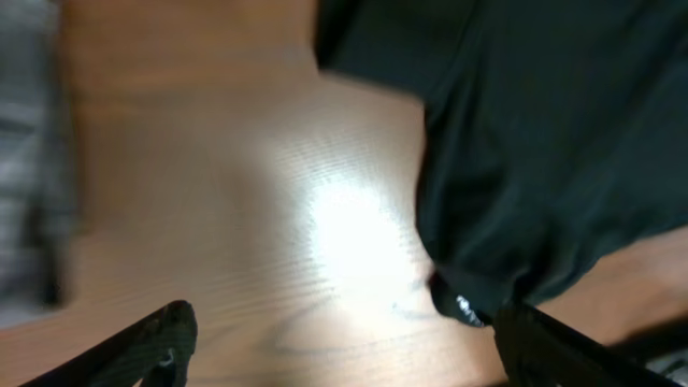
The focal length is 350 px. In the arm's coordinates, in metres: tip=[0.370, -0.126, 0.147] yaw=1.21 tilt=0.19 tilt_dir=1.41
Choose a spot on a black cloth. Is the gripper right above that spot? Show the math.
Black cloth: at (548, 80)
Spot straight below the gripper: (302, 152)
Gap right in the picture ≈ 0.172 m
Gap up in the picture ≈ 0.046 m
Picture right, in the arm's axes = (cos(yaw), sin(yaw)) = (cos(1.21), sin(1.21)) = (0.353, 0.936)
Picture up, in the arm's axes = (-sin(yaw), cos(yaw)) = (-0.936, 0.353)
Move = gap right × picture right + gap up × picture up = 0.172 × (0.353, 0.936) + 0.046 × (-0.936, 0.353) = (0.018, 0.177) m
Target = tip + move = (0.370, -0.126) + (0.018, 0.177) = (0.388, 0.051) m
Length of the move = √(0.018² + 0.177²) = 0.178 m
Lined up (within 0.02 m)? 0.178 ≥ 0.02, so no
